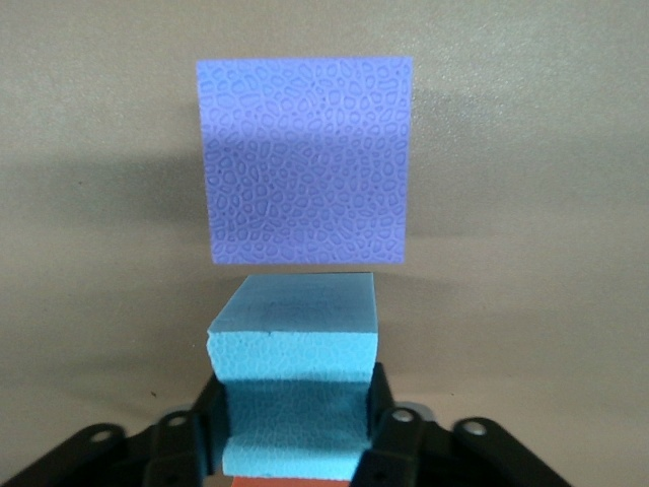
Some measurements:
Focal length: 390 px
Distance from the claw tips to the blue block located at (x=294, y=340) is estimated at 4.4 cm.
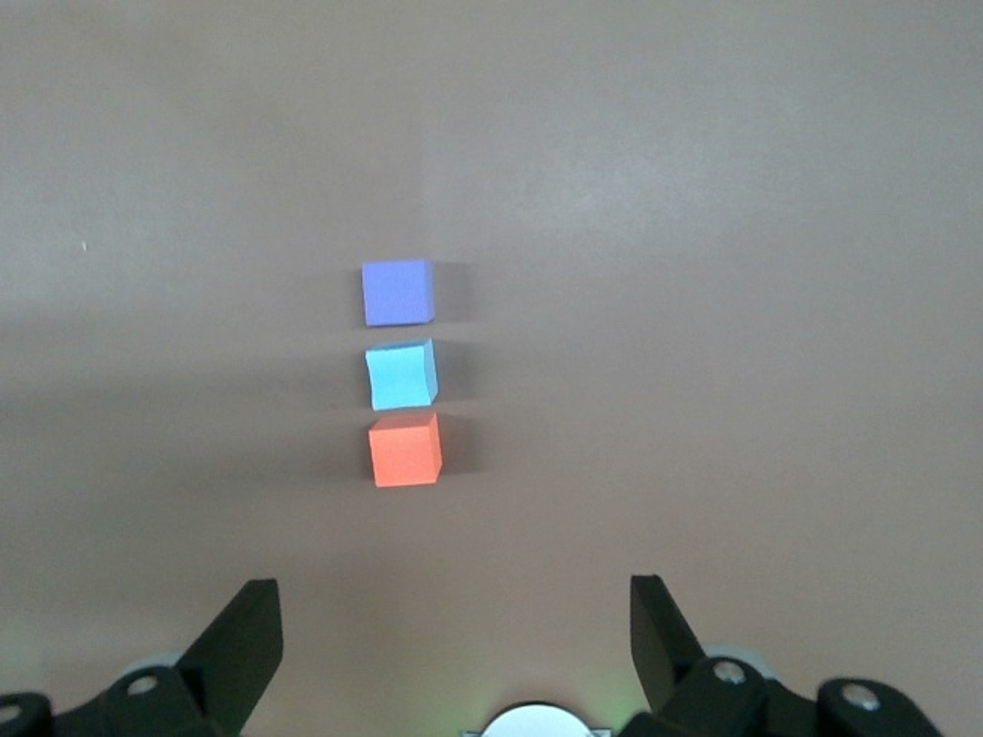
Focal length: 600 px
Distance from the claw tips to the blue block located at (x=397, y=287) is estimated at 43.6 cm.
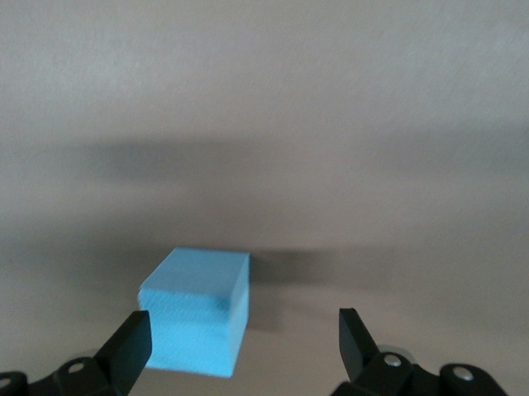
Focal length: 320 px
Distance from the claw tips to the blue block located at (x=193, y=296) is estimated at 4.1 cm.
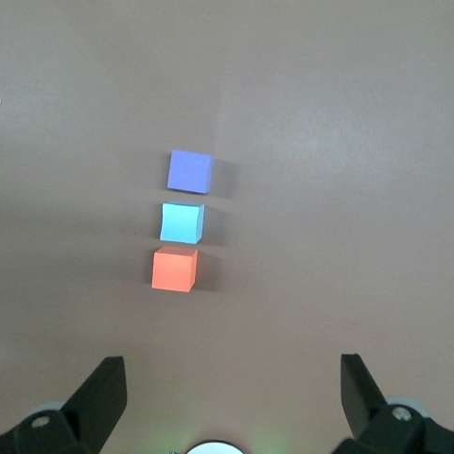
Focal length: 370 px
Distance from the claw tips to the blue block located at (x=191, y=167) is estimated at 44.2 cm.
